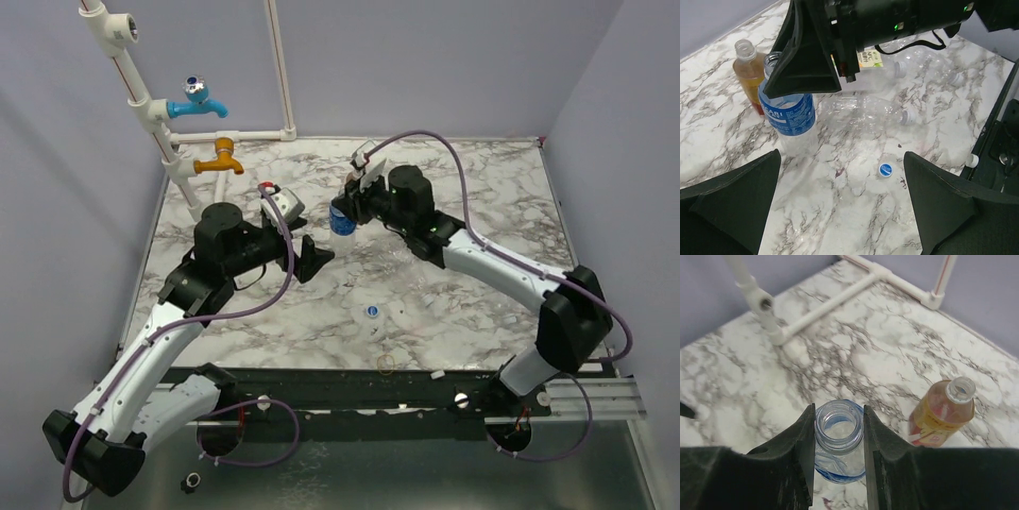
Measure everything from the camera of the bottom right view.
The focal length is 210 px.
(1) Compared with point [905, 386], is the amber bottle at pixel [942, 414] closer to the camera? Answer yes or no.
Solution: Yes
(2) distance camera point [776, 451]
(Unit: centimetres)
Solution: Depth: 7.5 centimetres.
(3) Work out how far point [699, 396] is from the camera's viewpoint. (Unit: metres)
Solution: About 0.459 metres from the camera.
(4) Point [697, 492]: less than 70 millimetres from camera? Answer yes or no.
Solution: Yes
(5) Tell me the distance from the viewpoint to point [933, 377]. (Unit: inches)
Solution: Looks like 17.9 inches.
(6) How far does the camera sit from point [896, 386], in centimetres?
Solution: 45.0 centimetres from the camera.
